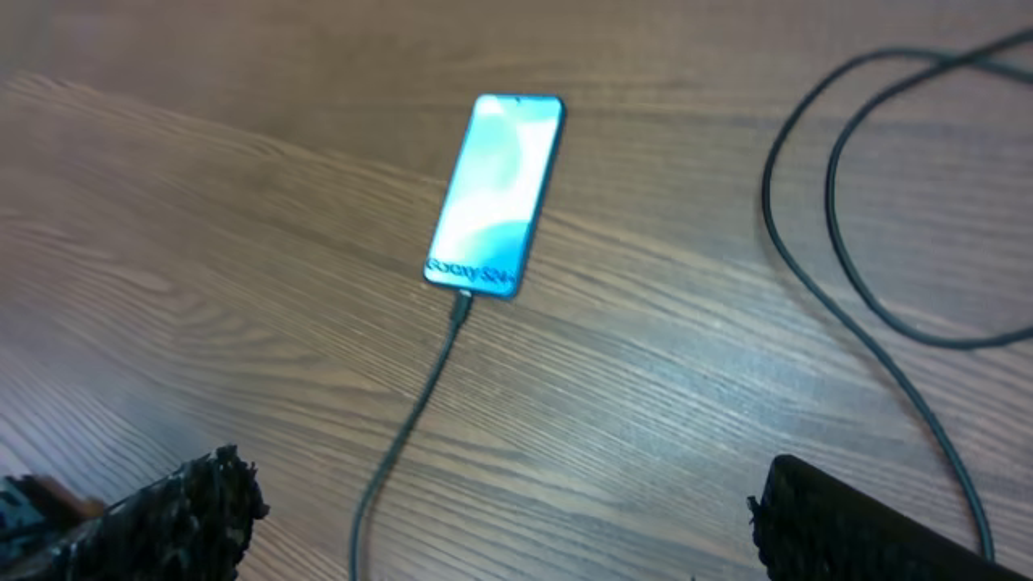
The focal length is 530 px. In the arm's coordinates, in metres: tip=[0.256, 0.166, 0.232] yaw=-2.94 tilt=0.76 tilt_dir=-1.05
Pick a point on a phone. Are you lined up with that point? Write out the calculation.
Phone: at (475, 263)
Going straight down, the gripper lands at: (628, 452)
Offset right in the picture: about -0.100 m
Offset up in the picture: about 0.129 m
Picture right, in the arm's axes = (cos(yaw), sin(yaw)) = (cos(-2.94), sin(-2.94)) = (-0.980, -0.200)
Picture up, in the arm's axes = (-sin(yaw), cos(yaw)) = (0.200, -0.980)
Move = offset right * picture right + offset up * picture up = -0.100 * (-0.980, -0.200) + 0.129 * (0.200, -0.980) = (0.124, -0.106) m
Goal = tip + move = (0.256, 0.166) + (0.124, -0.106) = (0.380, 0.060) m
Distance to move = sqrt(0.124^2 + (-0.106)^2) = 0.163 m
Lined up (within 0.02 m)? 0.163 >= 0.02, so no
